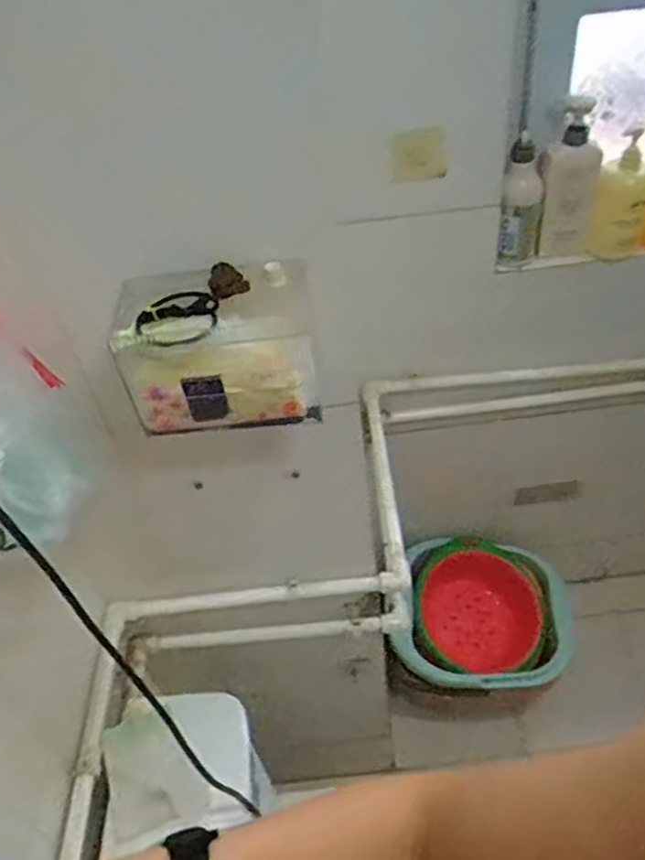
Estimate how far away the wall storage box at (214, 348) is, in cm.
62.0
